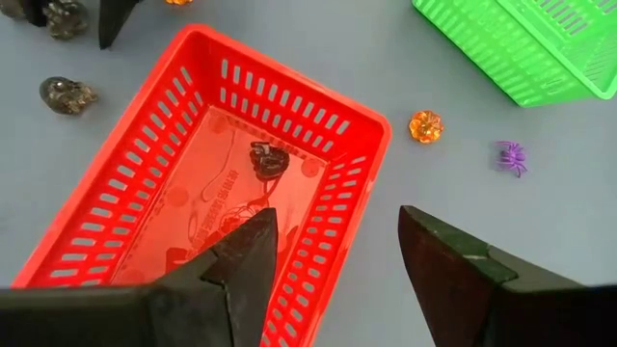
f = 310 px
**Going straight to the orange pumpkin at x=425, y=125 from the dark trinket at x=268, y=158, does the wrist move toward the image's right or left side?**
right

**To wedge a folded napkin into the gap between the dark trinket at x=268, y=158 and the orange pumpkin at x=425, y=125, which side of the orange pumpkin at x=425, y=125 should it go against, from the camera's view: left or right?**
left

